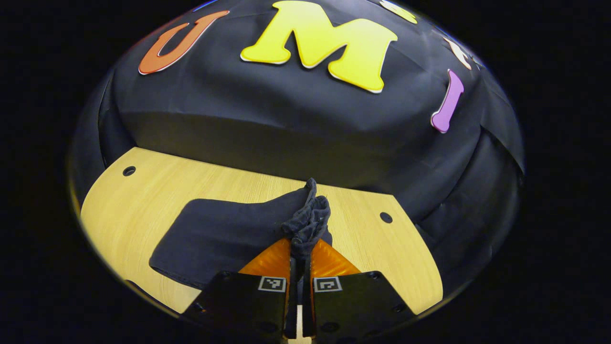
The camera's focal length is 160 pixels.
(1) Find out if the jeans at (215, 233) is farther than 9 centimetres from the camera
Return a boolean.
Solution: true
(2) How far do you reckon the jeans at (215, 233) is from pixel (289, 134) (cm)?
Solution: 30.1 centimetres
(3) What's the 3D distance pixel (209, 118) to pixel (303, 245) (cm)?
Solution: 37.1 centimetres
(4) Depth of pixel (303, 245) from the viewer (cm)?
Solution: 10.4 centimetres
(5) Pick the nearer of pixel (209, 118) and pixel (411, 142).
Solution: pixel (209, 118)
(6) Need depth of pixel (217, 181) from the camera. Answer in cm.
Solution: 37.6 centimetres
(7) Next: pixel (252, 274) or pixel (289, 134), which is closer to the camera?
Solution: pixel (252, 274)
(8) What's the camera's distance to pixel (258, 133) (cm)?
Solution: 35.6 centimetres
